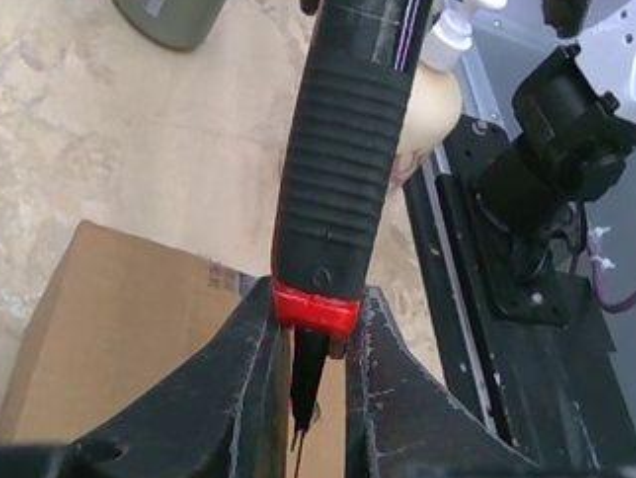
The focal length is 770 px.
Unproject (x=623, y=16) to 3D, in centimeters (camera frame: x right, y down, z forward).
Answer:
(19.9, -14.4, 47.9)

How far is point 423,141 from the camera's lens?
0.460m

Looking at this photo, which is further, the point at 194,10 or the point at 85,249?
the point at 194,10

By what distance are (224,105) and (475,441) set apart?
0.480 m

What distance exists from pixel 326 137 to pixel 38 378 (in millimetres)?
199

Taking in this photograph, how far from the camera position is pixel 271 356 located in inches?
4.33

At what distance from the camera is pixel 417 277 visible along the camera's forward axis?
1.758ft

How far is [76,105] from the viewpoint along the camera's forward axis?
475 millimetres

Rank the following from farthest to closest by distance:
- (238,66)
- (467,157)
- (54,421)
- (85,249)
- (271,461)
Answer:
(467,157), (238,66), (85,249), (54,421), (271,461)

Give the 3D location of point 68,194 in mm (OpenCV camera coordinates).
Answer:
(-139, -26, 438)

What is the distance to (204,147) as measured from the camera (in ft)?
1.670

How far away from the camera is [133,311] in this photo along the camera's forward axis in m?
0.306

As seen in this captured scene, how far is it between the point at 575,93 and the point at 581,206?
0.522 ft

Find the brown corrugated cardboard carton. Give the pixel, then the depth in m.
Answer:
[103,330], 0.296 m

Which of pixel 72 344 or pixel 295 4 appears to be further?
pixel 295 4

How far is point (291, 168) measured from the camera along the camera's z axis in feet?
0.375

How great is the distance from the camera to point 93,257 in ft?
1.022

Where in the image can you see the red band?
(317, 311)

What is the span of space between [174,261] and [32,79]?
21.2 cm
